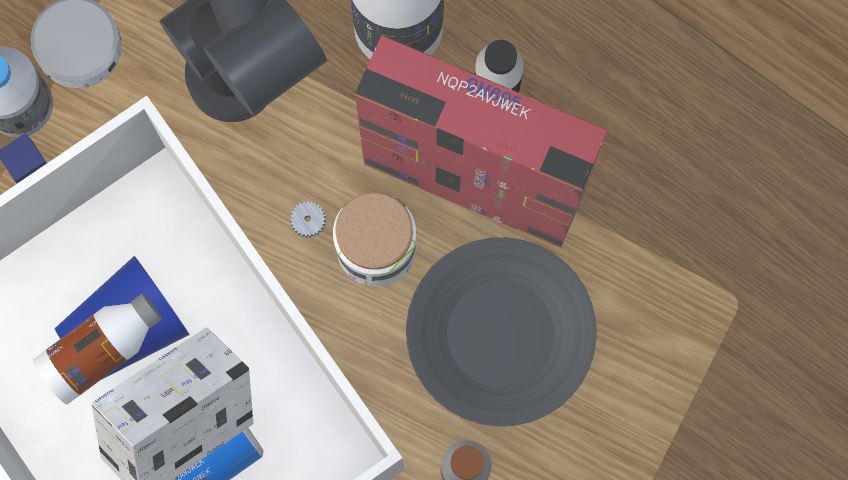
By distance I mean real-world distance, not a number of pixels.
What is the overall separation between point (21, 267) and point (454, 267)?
41.9 cm

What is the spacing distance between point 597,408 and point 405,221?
0.267 m

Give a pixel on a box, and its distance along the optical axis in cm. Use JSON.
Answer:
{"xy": [174, 410], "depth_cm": 194.5}

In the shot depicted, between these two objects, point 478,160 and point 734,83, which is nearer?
point 478,160

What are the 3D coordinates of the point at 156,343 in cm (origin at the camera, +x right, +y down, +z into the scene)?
(-25.0, 9.7, 207.0)

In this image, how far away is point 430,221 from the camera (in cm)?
215.6

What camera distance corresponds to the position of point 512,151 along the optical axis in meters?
1.863

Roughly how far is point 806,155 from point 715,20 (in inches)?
27.84

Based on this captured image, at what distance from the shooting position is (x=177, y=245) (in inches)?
84.61

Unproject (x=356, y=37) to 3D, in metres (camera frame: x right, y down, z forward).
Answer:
(-0.066, -0.198, 2.171)

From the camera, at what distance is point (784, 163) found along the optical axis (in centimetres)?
216.6

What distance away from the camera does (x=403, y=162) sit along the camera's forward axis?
81.46 inches

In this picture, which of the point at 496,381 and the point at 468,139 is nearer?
the point at 468,139

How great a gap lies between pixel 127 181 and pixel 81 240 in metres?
0.073

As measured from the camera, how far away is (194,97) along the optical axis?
2.143 m

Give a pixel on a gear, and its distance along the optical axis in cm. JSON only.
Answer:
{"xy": [303, 214], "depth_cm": 214.7}

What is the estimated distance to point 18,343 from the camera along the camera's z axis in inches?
83.99

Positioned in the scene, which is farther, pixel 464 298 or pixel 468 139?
pixel 464 298

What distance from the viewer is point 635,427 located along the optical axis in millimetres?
2122
